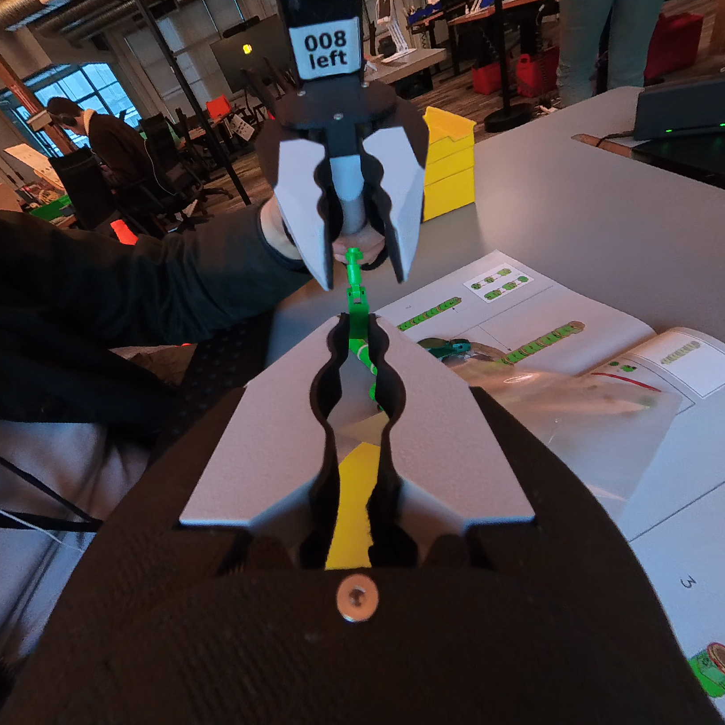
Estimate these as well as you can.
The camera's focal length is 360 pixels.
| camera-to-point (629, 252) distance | 32.7 centimetres |
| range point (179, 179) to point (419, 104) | 299.3 centimetres |
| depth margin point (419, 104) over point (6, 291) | 391.0 centimetres |
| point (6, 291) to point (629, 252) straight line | 56.6 centimetres |
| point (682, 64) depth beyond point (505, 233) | 198.9 centimetres |
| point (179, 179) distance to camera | 310.6 centimetres |
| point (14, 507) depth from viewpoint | 29.1 centimetres |
